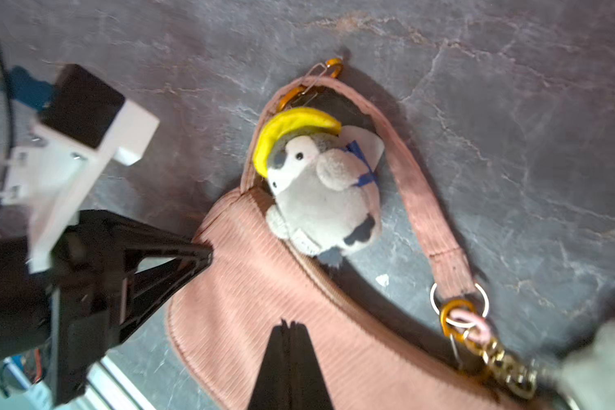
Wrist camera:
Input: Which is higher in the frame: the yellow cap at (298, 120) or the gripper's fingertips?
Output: the yellow cap at (298, 120)
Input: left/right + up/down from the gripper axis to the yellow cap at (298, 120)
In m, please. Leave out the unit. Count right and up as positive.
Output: 0.005, 0.048
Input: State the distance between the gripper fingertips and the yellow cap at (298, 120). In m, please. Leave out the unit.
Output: 0.106
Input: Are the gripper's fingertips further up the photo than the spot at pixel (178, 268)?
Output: no
